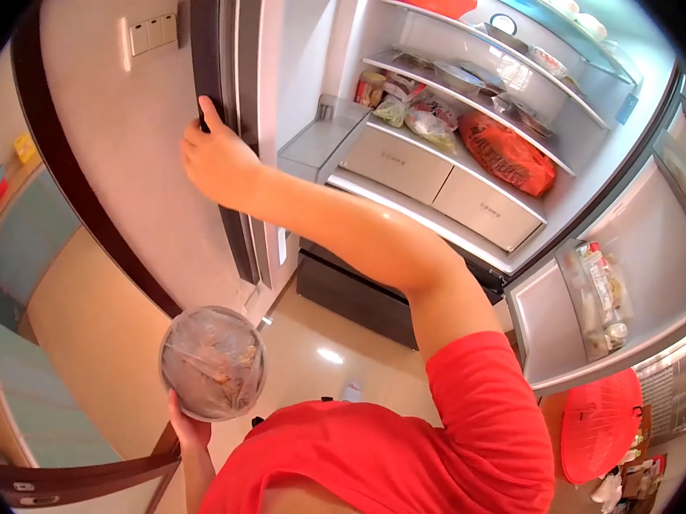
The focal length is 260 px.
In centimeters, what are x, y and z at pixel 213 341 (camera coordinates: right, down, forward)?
(-21.7, 13.9, 38.7)

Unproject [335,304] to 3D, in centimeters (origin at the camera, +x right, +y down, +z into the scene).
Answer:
(-3.8, 24.8, 135.1)

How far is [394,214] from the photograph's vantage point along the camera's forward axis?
24.2cm

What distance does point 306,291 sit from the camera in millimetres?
1368

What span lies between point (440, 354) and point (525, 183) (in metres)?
0.669

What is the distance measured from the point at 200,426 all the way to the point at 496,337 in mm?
475

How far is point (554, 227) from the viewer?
1.936 ft

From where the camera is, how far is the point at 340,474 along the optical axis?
0.538 feet

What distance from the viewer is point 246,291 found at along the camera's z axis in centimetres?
93.5

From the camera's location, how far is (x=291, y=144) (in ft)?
1.574

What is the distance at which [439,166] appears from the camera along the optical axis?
70.0cm

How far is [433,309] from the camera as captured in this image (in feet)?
0.724

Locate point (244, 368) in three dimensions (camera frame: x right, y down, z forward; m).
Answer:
(-0.161, 0.181, 0.379)

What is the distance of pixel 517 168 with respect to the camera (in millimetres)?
587
